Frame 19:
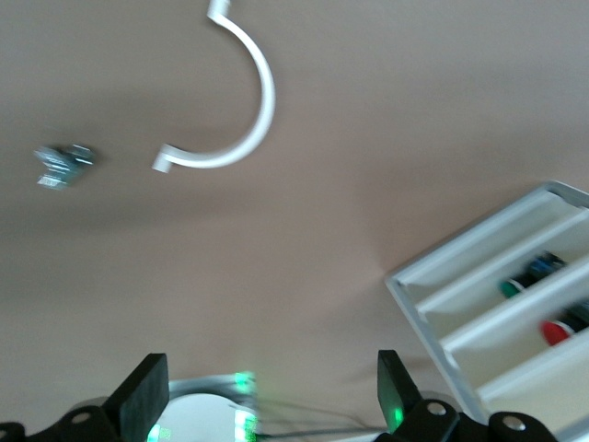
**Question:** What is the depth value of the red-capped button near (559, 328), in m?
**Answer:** 0.404 m

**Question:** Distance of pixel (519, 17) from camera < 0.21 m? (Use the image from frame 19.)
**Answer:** no

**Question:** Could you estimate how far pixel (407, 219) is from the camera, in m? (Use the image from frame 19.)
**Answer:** 0.510 m

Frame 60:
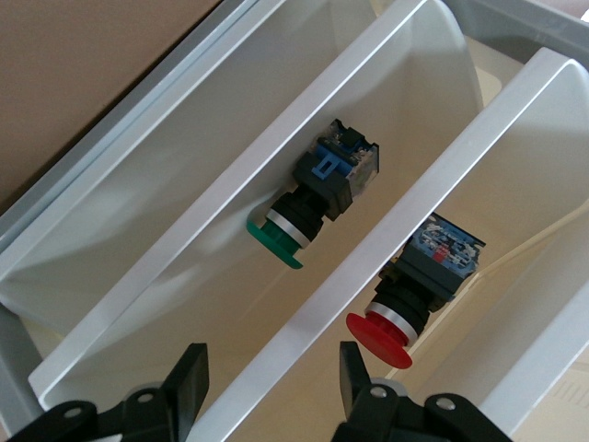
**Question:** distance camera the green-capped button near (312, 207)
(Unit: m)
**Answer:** 0.187 m

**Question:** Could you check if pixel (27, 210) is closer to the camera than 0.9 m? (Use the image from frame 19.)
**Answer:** yes

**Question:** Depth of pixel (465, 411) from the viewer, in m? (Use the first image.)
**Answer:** 0.362 m

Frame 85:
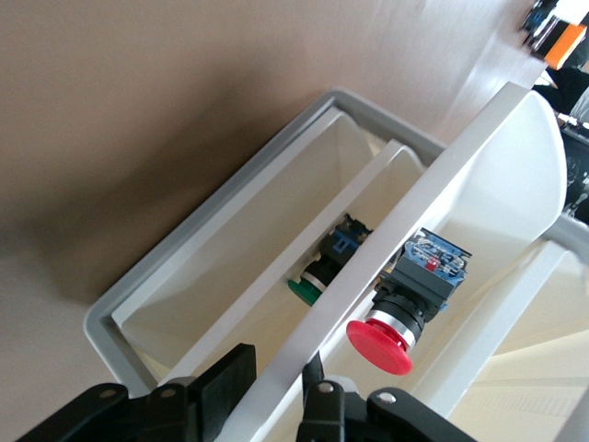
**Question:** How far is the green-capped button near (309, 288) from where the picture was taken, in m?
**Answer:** 0.278 m

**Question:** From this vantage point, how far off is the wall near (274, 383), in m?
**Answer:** 0.126 m

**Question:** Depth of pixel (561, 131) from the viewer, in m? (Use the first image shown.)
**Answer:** 0.477 m

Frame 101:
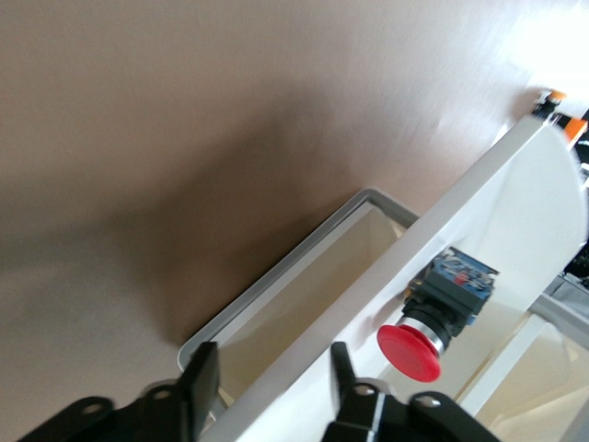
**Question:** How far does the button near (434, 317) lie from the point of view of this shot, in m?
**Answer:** 0.186 m

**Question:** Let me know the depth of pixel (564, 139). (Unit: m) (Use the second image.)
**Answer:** 0.171 m

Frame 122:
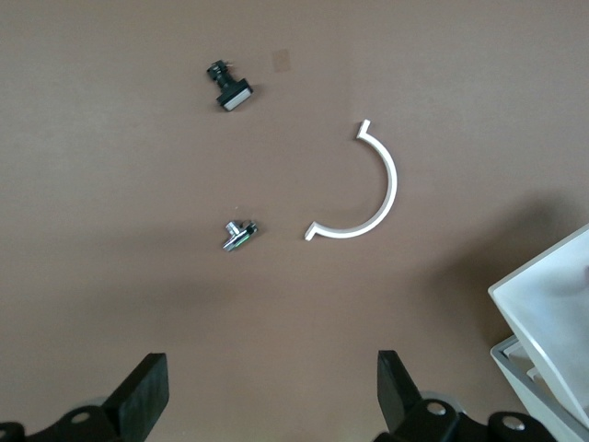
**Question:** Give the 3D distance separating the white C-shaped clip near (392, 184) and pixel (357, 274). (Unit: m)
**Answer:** 0.150 m

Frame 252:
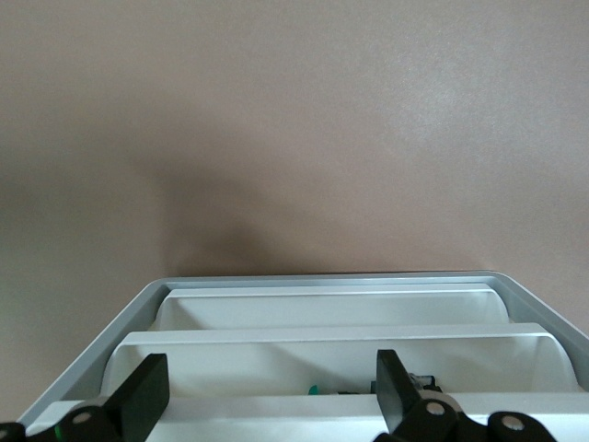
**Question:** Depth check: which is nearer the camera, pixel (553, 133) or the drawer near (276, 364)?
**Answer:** the drawer near (276, 364)

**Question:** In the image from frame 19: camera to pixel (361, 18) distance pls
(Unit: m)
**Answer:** 0.380 m

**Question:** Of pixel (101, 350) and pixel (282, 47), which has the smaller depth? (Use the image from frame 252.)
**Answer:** pixel (101, 350)

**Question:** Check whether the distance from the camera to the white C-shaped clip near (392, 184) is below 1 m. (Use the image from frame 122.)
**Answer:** yes

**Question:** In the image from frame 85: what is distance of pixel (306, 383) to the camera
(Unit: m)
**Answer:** 0.124 m

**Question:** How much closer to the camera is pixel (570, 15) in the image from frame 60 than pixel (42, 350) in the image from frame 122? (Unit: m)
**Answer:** 0.451 m

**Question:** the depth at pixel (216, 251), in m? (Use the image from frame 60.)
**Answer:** 0.175 m

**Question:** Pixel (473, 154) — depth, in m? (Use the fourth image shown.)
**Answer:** 0.634 m

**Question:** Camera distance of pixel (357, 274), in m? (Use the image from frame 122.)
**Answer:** 0.567 m

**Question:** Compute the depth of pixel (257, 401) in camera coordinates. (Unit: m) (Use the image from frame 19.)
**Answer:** 0.658 m

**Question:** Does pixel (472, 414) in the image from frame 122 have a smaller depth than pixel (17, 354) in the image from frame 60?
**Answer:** no

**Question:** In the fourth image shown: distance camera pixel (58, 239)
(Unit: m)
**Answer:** 0.208 m

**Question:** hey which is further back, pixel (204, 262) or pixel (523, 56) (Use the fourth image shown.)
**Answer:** pixel (523, 56)

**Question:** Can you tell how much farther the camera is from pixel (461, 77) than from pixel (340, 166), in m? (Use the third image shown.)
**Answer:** 0.211 m

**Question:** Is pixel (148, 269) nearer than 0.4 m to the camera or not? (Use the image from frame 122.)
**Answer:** no

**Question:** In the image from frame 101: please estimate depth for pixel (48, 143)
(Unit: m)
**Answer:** 0.176 m

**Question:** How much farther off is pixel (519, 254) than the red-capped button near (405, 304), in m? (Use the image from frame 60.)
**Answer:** 0.100 m

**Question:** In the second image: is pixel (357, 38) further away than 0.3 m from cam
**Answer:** no

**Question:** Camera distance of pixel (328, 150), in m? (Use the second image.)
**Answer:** 0.182 m

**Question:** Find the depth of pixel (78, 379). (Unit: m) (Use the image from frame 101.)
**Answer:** 0.289 m

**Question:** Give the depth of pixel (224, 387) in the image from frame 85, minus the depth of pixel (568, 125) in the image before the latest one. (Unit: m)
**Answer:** -0.400 m

